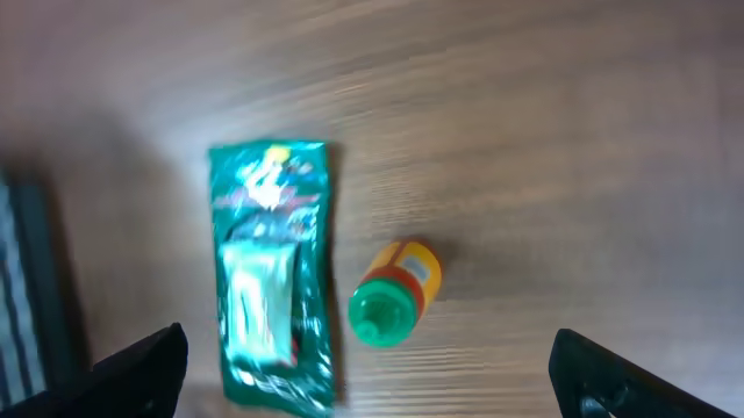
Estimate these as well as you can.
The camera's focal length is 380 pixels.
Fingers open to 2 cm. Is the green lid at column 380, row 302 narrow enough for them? no
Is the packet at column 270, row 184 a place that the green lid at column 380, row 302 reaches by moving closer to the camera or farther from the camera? farther
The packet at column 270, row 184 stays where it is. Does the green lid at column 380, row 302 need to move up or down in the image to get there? up
